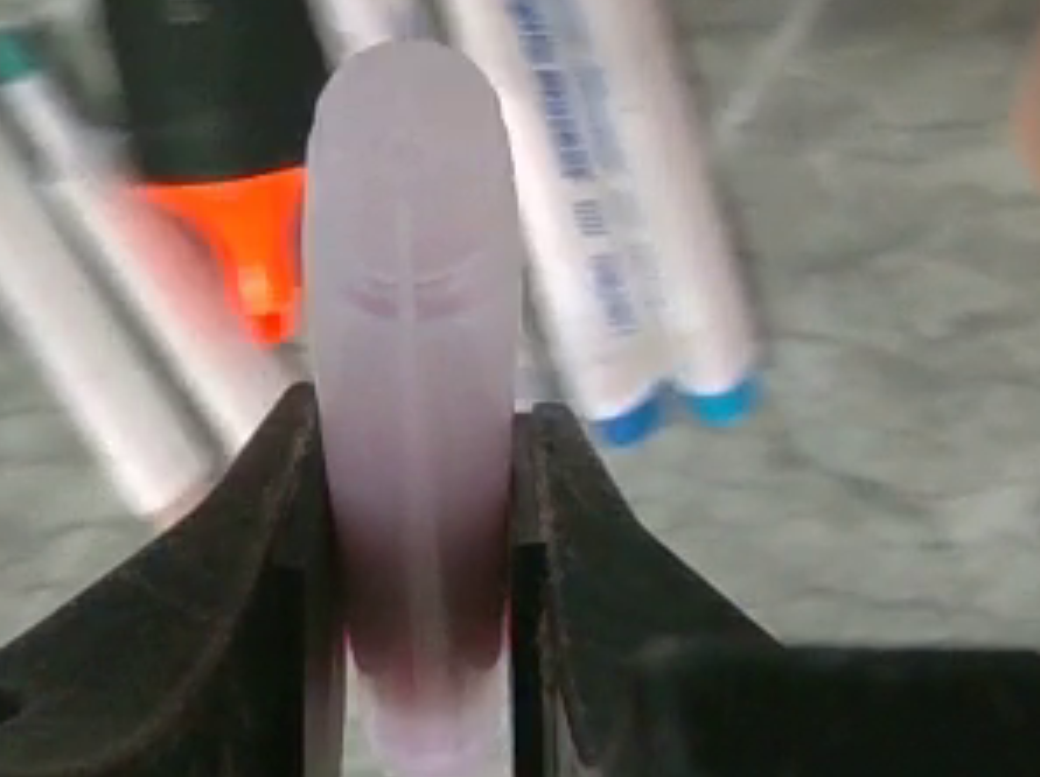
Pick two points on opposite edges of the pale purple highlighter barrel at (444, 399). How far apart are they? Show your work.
Physical size ≈ 1.7 cm
Endpoints: (319, 404), (515, 397)
Size in pixels = √((515 - 319)² + (404 - 397)²) = 196 px
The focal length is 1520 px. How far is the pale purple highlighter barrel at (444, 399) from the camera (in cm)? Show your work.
Depth = focal length × physical size / size in pixels = 1520 × 1.7 / 196 = 13.2 cm
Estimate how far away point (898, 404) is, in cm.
21.8
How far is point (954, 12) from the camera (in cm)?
19.3
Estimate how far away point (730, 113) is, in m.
0.201
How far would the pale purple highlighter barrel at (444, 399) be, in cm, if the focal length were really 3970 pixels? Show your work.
Depth = focal length × physical size / size in pixels = 3970 × 1.7 / 196 = 34.4 cm
